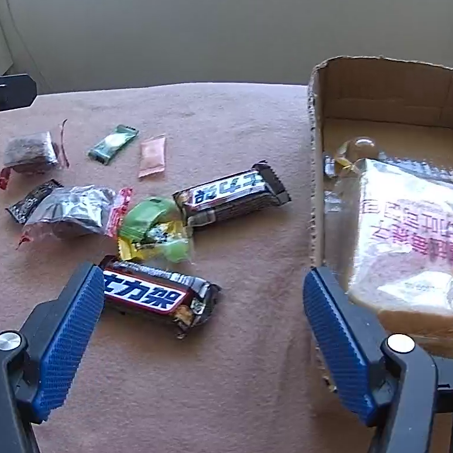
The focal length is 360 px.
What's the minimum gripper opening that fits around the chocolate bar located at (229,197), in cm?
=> 2.9 centimeters
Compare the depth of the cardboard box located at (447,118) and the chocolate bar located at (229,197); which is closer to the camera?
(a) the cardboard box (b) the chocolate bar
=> b
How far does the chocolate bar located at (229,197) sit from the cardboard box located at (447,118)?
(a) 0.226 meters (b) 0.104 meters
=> a
